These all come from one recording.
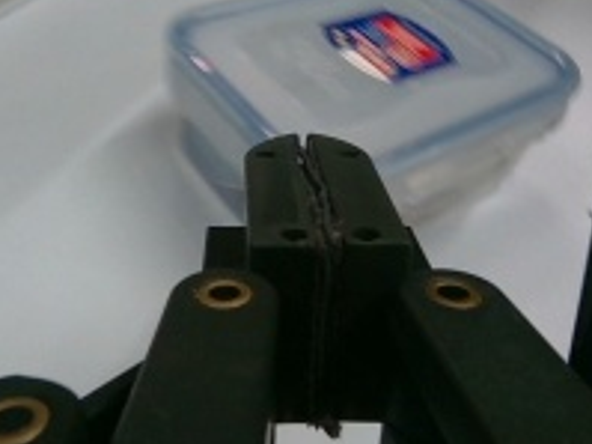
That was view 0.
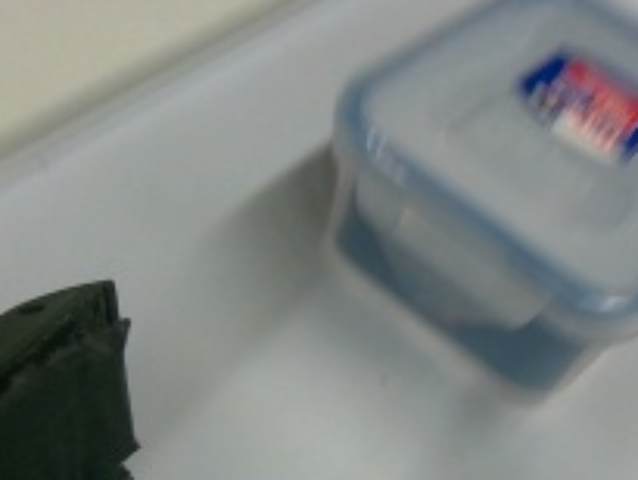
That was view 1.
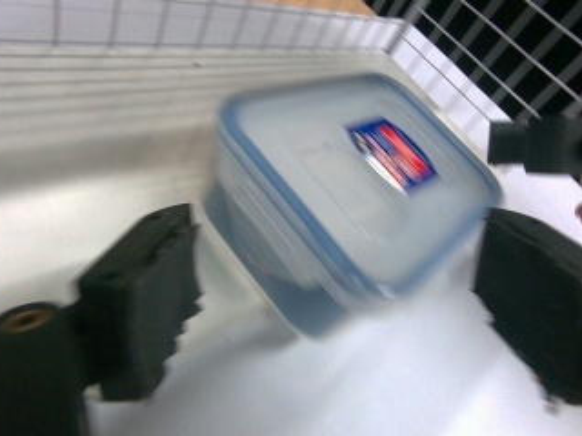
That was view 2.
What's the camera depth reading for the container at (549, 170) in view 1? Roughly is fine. About 158 mm
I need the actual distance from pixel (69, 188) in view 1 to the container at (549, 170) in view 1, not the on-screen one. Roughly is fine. About 130 mm
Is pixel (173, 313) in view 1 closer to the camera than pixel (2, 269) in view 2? No
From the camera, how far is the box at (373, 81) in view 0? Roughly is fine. About 203 mm
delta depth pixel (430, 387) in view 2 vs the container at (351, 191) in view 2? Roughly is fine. About 42 mm
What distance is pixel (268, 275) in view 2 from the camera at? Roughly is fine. About 147 mm
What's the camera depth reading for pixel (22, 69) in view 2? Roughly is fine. About 174 mm
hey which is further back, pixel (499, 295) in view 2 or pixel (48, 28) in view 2 Pixel (48, 28) in view 2
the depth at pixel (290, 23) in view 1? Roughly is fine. About 266 mm
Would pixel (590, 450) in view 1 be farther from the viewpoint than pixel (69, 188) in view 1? No
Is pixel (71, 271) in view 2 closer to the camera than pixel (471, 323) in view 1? Yes
